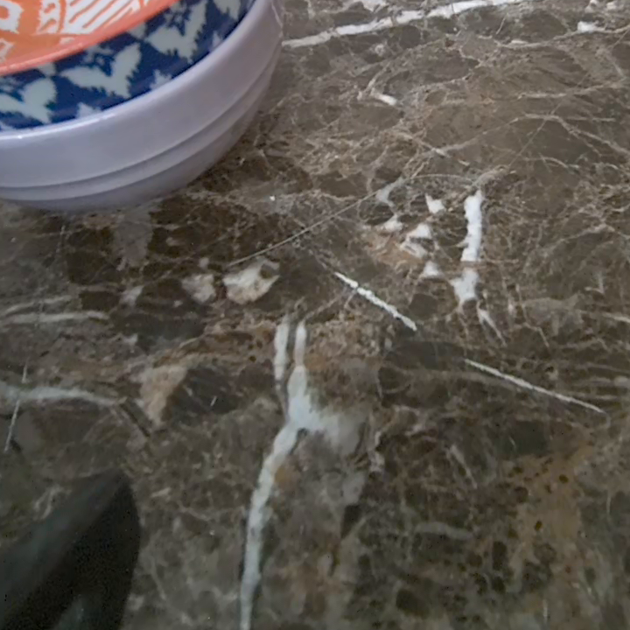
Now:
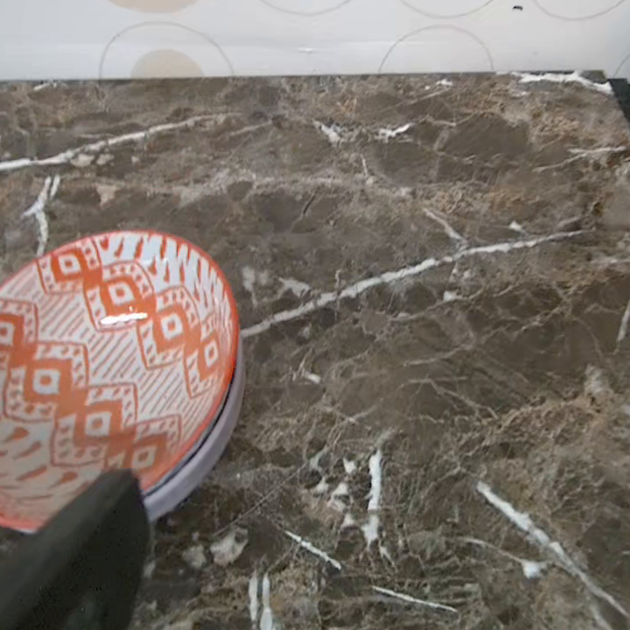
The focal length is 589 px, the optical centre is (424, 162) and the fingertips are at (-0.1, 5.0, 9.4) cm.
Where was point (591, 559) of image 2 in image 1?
out of view
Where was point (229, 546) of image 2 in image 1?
[251, 280]
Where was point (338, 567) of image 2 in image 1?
[412, 327]
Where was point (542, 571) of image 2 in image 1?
out of view
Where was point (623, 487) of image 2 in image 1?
out of view
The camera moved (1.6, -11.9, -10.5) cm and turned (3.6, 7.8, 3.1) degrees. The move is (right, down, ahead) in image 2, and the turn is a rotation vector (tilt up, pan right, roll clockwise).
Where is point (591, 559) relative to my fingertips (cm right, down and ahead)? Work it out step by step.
In image 1: out of view, so can't triangulate
Depth ~ 28.7 cm
Right of the camera ~ 8.1 cm
Down from the camera ~ 18.2 cm
Offset = (right, down, depth) - fingertips = (8.1, 18.2, 28.7) - (-0.1, 5.0, 9.4) = (8.2, 13.2, 19.3) cm
Between the fingers? no
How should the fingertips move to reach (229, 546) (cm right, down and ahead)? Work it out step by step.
In image 1: (251, 280)
Lens distortion: small, but non-square pixels can throw off triangulation
Depth ~ 27.5 cm
Right of the camera ~ -9.1 cm
Down from the camera ~ 16.9 cm
Offset = (right, down, depth) - fingertips = (-9.1, 16.9, 27.5) - (-0.1, 5.0, 9.4) = (-9.0, 11.9, 18.1) cm
Between the fingers? no
